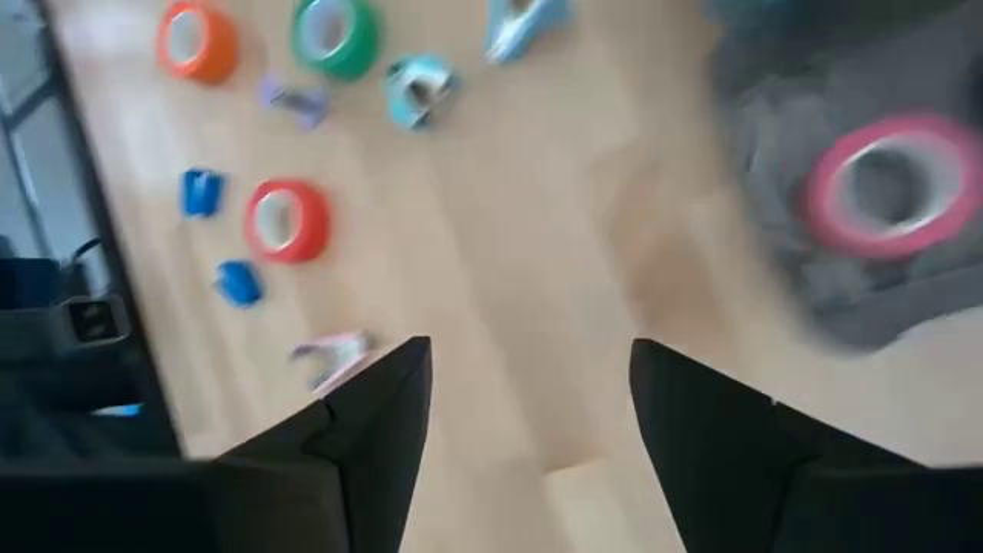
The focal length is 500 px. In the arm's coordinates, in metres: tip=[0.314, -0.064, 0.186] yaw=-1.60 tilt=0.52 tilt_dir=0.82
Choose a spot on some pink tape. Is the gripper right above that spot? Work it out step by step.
Pink tape: pixel (837, 231)
Spot straight below the gripper: (645, 299)
Error right in the image ≈ 0.092 m
Error up in the image ≈ 0.037 m
Image right, in the arm's axes = (cos(yaw), sin(yaw)) = (cos(-1.60), sin(-1.60)) = (-0.029, -1.000)
Image up, in the arm's axes = (-sin(yaw), cos(yaw)) = (1.000, -0.029)
Move = error right × image right + error up × image up = 0.092 × (-0.029, -1.000) + 0.037 × (1.000, -0.029) = (0.034, -0.093) m
Goal = tip + move = (0.314, -0.064) + (0.034, -0.093) = (0.348, -0.157) m
Distance to move = √(0.034² + (-0.093)²) = 0.099 m
Lined up (within 0.02 m)? 0.099 ≥ 0.02, so no
